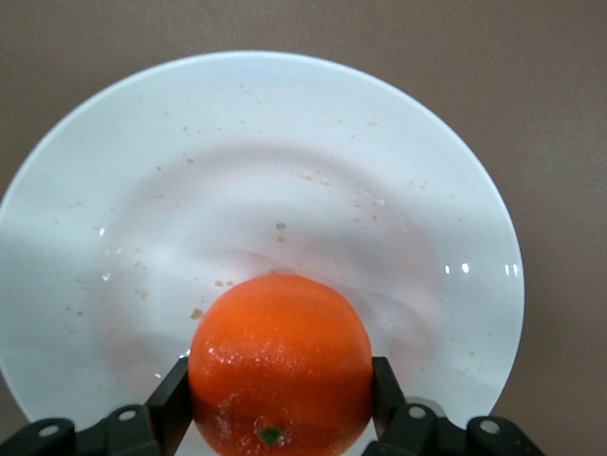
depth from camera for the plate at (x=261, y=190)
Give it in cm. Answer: 16.8 centimetres
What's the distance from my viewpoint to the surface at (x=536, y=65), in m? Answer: 0.164 metres
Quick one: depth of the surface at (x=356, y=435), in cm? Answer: 13.1 centimetres
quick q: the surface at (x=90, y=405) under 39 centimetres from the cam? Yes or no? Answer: Yes
